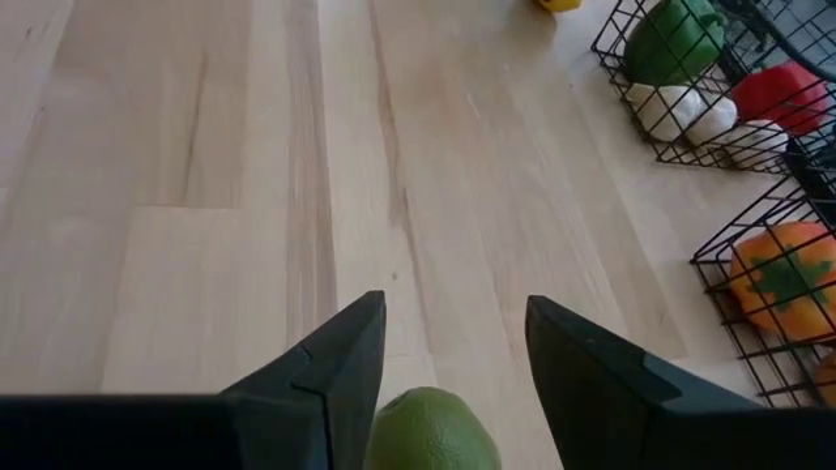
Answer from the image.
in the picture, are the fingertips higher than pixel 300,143 no
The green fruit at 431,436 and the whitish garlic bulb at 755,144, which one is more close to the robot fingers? the green fruit
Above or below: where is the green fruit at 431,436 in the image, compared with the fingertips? below
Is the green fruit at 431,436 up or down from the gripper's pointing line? down
